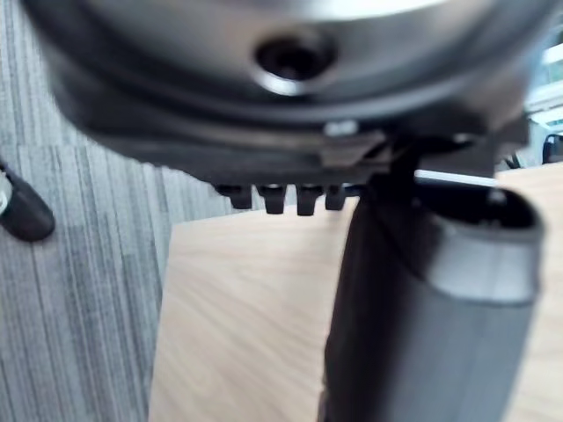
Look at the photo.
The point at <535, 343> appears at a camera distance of 0.087 m.
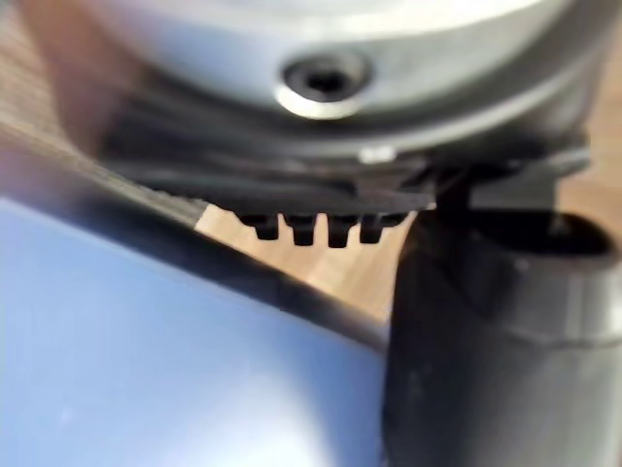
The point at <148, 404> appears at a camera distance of 0.060 m.
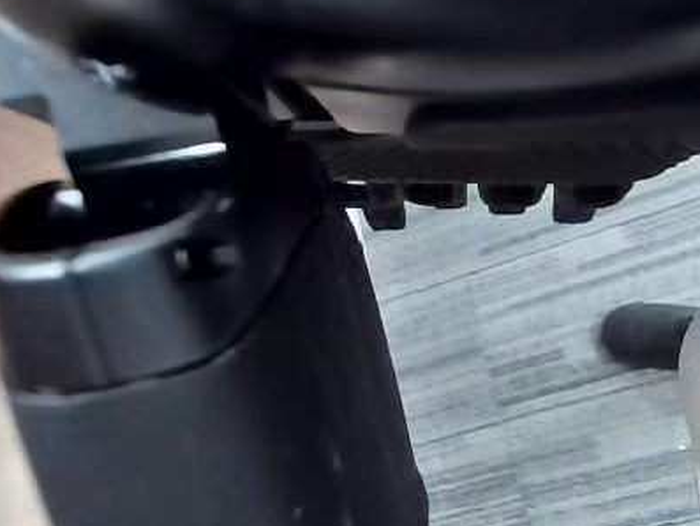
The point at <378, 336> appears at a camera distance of 0.079 m.
